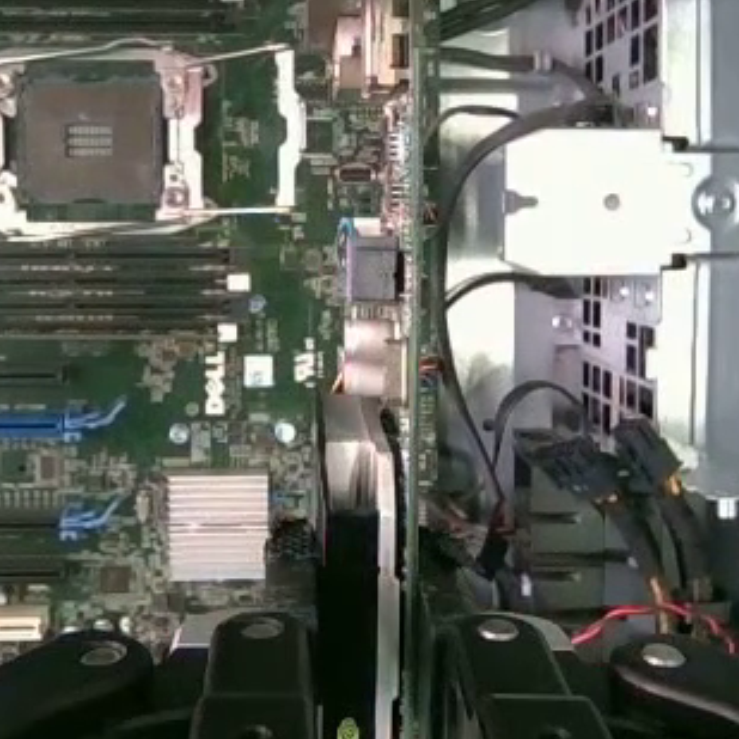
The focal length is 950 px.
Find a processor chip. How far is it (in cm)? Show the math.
Position in the image: (87, 135)
Edges: (17, 141), (161, 141)
Size in the image = 161 − 17 = 144 px
Real size ≈ 5.8 cm
Depth = focal length × real size ÷ size in the image = 950 × 5.8 ÷ 144 = 38.3 cm
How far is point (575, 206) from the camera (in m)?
0.313
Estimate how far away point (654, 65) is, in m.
0.323
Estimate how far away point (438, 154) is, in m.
0.393
